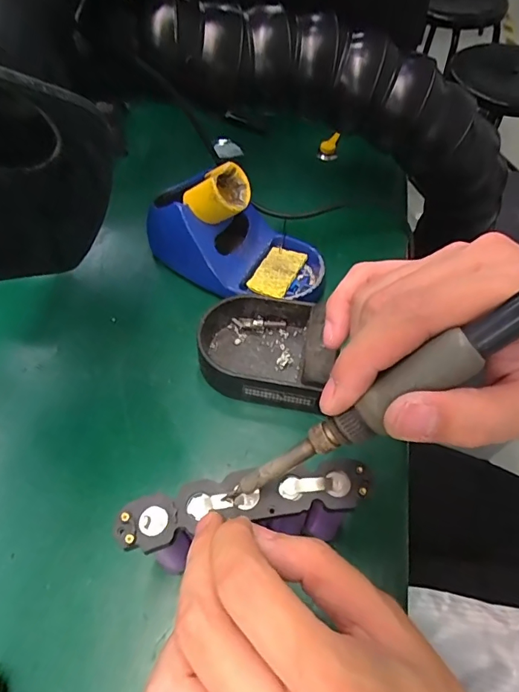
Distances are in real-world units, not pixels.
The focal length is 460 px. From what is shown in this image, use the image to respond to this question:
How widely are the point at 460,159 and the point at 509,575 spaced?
349 millimetres

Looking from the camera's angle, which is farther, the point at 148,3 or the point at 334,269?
the point at 334,269

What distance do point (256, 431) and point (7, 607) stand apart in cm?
17.4

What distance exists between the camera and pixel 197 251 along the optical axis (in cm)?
35.5

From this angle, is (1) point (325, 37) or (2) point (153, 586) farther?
(1) point (325, 37)

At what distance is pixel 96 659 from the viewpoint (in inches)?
9.47

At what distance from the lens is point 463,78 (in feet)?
4.032

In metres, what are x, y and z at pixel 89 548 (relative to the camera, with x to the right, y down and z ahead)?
(-0.101, 0.120, 0.270)

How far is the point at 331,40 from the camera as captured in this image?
1.142 feet

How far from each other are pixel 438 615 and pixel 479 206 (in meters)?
0.384

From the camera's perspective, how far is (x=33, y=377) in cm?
33.5

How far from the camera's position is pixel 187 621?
5.93 inches

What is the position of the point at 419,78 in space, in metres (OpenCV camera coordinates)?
(0.126, -0.211, 0.360)

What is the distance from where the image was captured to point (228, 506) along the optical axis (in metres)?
0.211

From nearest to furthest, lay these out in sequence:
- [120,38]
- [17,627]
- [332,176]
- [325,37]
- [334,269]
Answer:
[17,627] → [120,38] → [325,37] → [334,269] → [332,176]

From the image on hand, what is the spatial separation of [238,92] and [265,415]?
249 mm

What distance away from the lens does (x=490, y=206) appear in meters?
0.475

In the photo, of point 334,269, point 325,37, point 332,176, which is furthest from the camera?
point 332,176

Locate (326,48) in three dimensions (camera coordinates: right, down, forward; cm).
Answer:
(5.1, -22.8, 34.9)

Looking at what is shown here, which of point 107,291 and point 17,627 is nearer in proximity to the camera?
point 17,627

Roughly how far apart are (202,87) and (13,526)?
0.327 metres

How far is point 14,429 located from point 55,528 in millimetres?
76

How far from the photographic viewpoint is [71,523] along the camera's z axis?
0.912 feet
